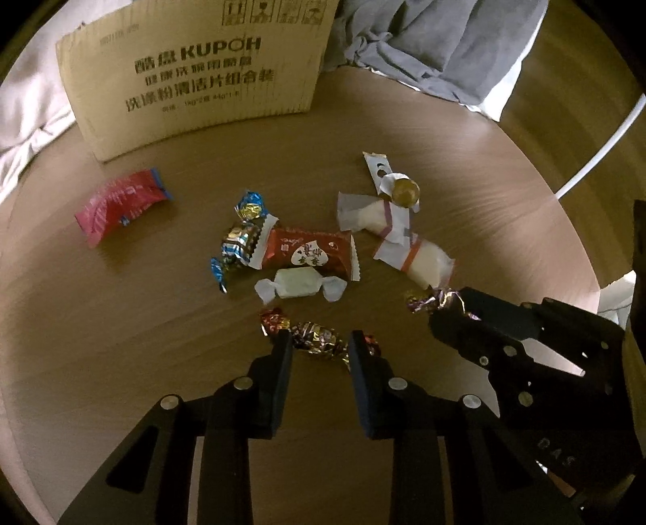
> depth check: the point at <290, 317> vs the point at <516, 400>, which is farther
point at <290, 317>
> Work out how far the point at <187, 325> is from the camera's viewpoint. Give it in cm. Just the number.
12.9
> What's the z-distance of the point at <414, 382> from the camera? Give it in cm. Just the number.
14.4
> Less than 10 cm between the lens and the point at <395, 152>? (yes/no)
No
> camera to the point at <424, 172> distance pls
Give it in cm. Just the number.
23.0
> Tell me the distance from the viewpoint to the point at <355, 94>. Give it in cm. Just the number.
27.6
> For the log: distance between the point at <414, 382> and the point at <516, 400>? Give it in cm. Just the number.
8.7
